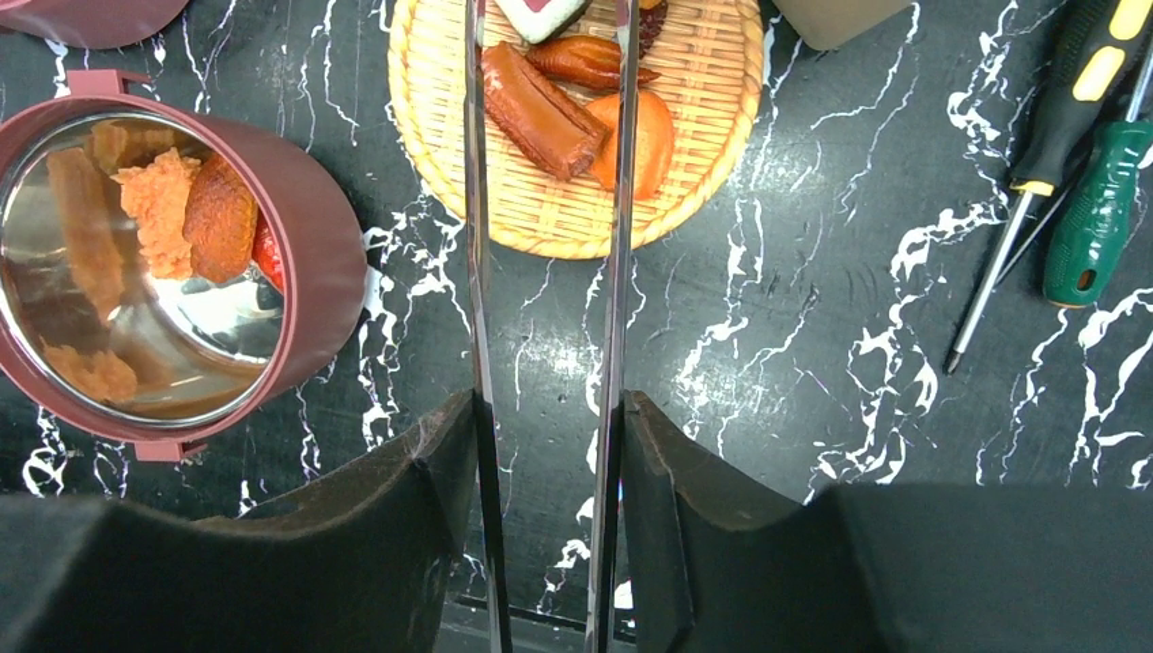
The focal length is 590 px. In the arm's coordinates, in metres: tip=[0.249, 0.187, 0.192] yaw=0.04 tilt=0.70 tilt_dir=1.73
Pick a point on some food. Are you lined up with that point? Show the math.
Food: at (549, 125)
Where the gripper would land if it went straight down: (593, 307)
Error right in the picture ~ -0.016 m
Error up in the picture ~ 0.089 m
Picture right, in the arm's axes = (cos(yaw), sin(yaw)) = (cos(0.04), sin(0.04)) = (0.999, 0.040)
Picture up, in the arm's axes = (-sin(yaw), cos(yaw)) = (-0.040, 0.999)
Move = error right * picture right + error up * picture up = -0.016 * (0.999, 0.040) + 0.089 * (-0.040, 0.999) = (-0.020, 0.088) m
Goal = tip + move = (0.249, 0.187) + (-0.020, 0.088) = (0.229, 0.275) m
Distance to move = sqrt((-0.020)**2 + 0.088**2) = 0.090 m
Lined up (within 0.02 m)? 0.090 >= 0.02, so no
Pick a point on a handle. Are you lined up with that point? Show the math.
Handle: at (1091, 234)
Where the gripper would land if it went straight down: (593, 307)
Error right in the picture ~ 0.238 m
Error up in the picture ~ 0.039 m
Picture right, in the arm's axes = (cos(yaw), sin(yaw)) = (cos(0.04), sin(0.04)) = (0.999, 0.040)
Picture up, in the arm's axes = (-sin(yaw), cos(yaw)) = (-0.040, 0.999)
Move = error right * picture right + error up * picture up = 0.238 * (0.999, 0.040) + 0.039 * (-0.040, 0.999) = (0.236, 0.048) m
Goal = tip + move = (0.249, 0.187) + (0.236, 0.048) = (0.485, 0.235) m
Distance to move = sqrt(0.236**2 + 0.048**2) = 0.241 m
Lined up (within 0.02 m)? 0.241 >= 0.02, so no
